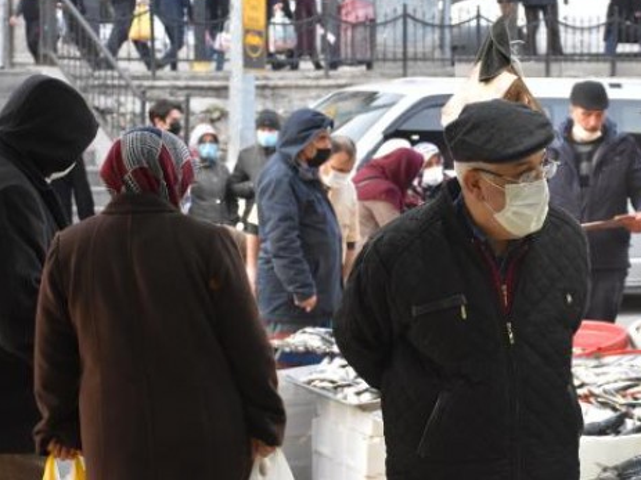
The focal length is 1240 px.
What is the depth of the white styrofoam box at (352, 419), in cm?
543.8
